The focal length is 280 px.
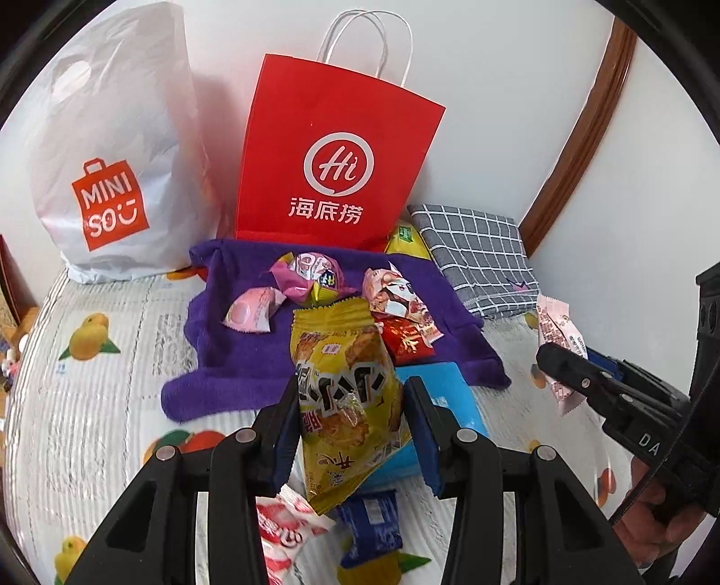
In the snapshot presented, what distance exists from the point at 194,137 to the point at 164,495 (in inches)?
12.67

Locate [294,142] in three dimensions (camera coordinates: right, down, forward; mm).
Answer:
(-67, -186, 256)

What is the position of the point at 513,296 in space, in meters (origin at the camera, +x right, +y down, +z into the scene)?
(0.304, -0.031, 0.472)

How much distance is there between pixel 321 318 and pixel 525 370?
39.7cm

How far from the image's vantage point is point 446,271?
0.420 m

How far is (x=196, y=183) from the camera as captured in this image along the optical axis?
24.6 centimetres

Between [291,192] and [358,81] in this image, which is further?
[291,192]

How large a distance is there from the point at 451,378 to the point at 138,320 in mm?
328

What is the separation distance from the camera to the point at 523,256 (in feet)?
1.930

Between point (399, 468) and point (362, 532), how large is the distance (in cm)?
5.8

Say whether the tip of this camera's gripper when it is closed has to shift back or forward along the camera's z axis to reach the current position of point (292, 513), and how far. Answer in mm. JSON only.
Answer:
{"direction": "forward", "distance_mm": 26}

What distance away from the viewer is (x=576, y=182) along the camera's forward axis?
47.5cm

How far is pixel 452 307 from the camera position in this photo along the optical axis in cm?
38.0

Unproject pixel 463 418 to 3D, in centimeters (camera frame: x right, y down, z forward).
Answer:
(9.0, 8.8, 20.7)

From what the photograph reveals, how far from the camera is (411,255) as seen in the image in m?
0.431

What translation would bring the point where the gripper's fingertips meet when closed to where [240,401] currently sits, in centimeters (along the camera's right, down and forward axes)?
(-9.2, 3.7, 7.2)

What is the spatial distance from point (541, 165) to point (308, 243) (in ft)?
1.963

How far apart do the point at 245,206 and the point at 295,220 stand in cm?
6.7

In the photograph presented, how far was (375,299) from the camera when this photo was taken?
1.005 ft

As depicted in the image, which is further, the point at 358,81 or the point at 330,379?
the point at 358,81

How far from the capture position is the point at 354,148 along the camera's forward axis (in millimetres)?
280

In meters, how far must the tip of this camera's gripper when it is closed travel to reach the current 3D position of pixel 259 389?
0.107

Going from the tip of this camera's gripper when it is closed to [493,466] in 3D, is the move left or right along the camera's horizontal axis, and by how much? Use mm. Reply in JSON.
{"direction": "right", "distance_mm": 36}

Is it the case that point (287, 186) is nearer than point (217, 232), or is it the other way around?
point (287, 186)

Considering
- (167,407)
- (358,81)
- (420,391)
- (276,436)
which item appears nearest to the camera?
(276,436)

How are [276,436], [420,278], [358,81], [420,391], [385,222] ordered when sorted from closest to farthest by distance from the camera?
[276,436] < [420,391] < [358,81] < [385,222] < [420,278]

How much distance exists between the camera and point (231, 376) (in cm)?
21.5
